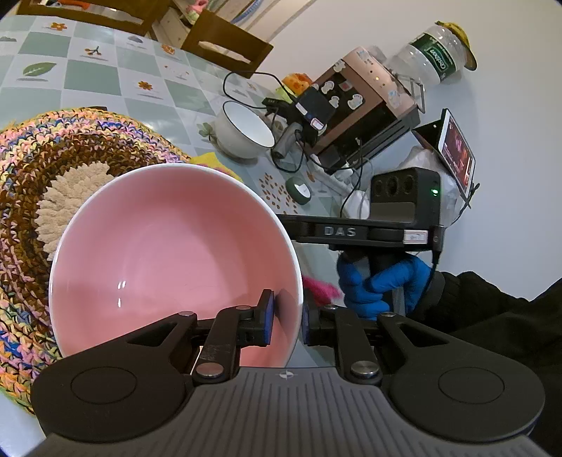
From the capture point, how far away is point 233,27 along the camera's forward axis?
25.45 inches

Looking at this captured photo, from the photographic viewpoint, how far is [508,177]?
0.622 m

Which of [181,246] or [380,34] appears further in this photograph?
[380,34]

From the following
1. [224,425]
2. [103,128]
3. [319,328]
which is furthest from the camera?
[103,128]

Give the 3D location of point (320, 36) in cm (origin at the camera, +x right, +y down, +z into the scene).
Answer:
(13.5, -88.4, 91.0)

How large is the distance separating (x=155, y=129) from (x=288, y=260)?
30.8 centimetres

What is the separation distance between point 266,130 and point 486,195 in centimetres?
70.6

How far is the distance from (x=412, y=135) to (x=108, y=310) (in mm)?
959

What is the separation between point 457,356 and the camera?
0.197 feet

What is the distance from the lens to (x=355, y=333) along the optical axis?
81 millimetres

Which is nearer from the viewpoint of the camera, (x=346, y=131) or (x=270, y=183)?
(x=270, y=183)

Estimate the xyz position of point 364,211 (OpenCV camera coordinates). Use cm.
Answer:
(16.2, -6.0, 56.6)

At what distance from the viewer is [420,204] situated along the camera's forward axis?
0.703ft

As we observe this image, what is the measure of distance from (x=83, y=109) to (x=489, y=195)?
990 millimetres

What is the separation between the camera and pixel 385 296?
0.246m

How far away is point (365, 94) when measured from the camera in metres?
0.605

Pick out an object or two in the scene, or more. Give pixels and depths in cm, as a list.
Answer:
- blue glove [381, 281]: 23.0 cm

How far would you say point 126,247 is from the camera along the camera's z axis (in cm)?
14.3
